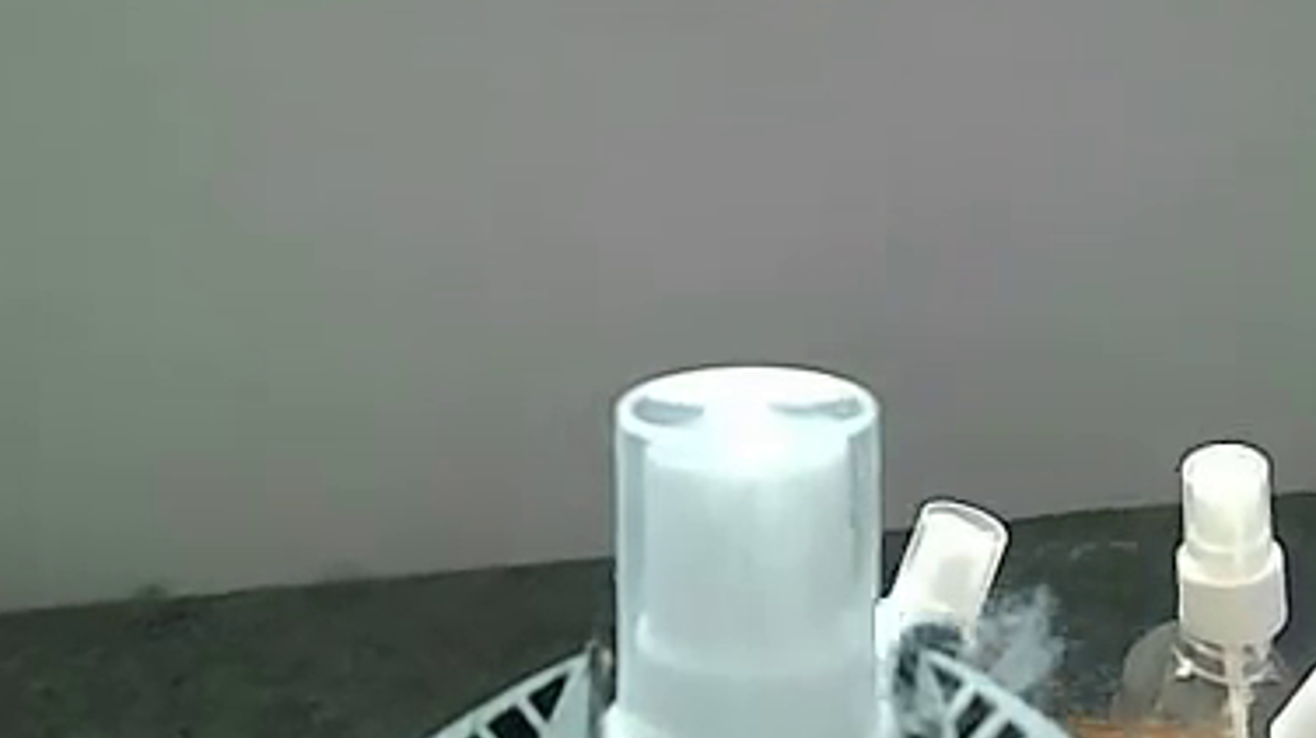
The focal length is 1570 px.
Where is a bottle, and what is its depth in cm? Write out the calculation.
Pixel: (1202, 680)
Edge pixels: (1148, 632), (1286, 672)
Apparent span = √((1286 - 1148)² + (672 - 632)²) = 144 px
Physical span ≈ 3.1 cm
Depth = focal length · physical span / apparent span = 1570 · 3.1 / 144 = 33.8 cm
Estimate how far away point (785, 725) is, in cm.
11.7
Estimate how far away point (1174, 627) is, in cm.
36.5
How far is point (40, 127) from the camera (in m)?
0.423
